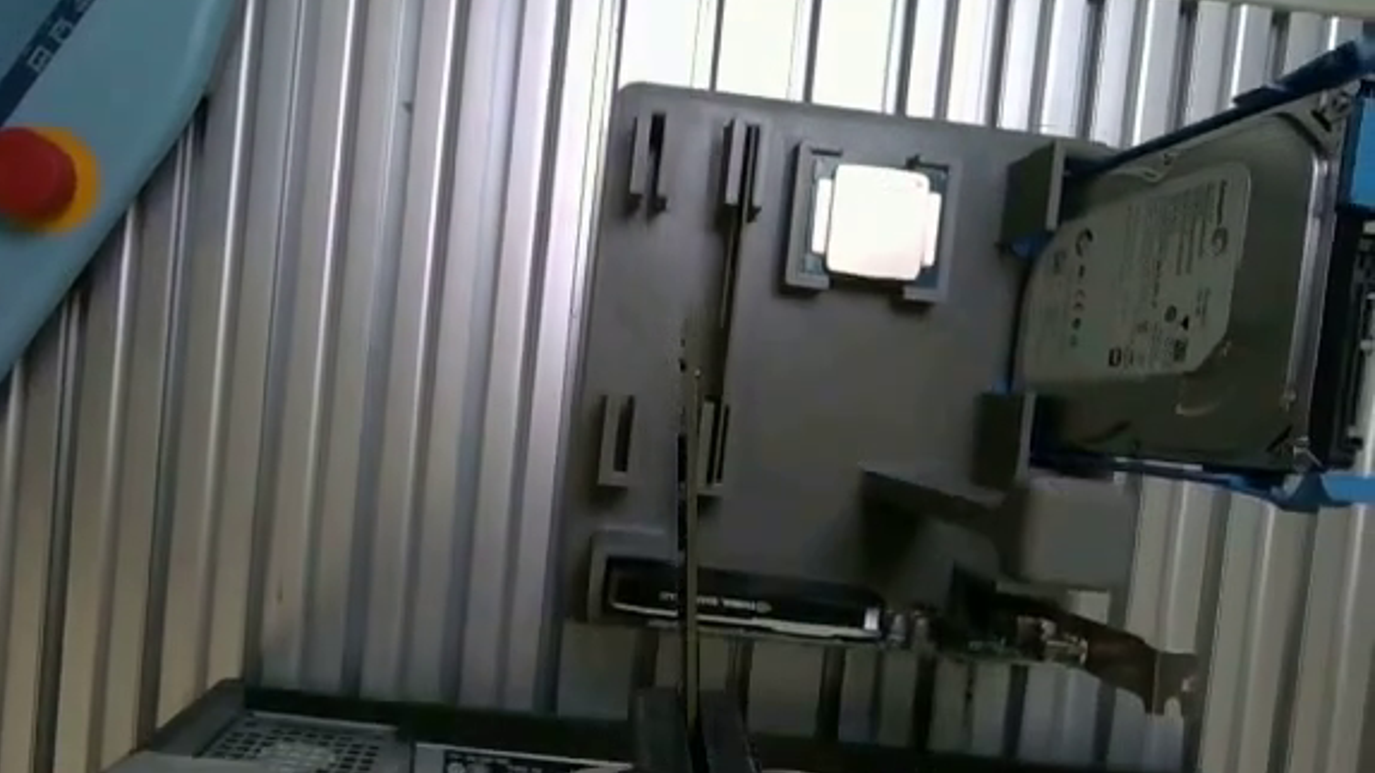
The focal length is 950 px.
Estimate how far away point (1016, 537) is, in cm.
25.0
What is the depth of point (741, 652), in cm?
38.8
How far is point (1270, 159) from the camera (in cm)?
25.1
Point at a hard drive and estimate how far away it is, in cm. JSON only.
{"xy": [1196, 295], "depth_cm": 27.5}
